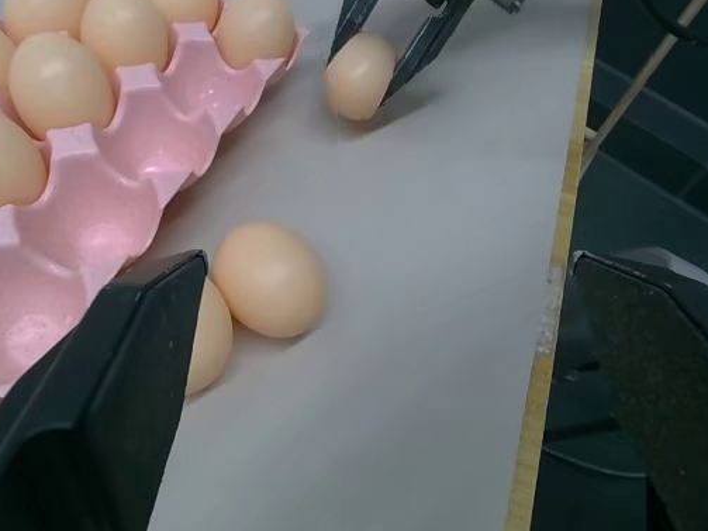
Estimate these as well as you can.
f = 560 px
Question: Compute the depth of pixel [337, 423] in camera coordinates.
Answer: 8 in

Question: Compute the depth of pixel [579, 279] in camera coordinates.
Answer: 4 in

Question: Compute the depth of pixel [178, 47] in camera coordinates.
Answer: 10 in

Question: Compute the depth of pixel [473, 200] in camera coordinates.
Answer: 11 in

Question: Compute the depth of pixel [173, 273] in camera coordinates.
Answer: 3 in

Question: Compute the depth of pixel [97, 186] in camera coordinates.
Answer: 8 in

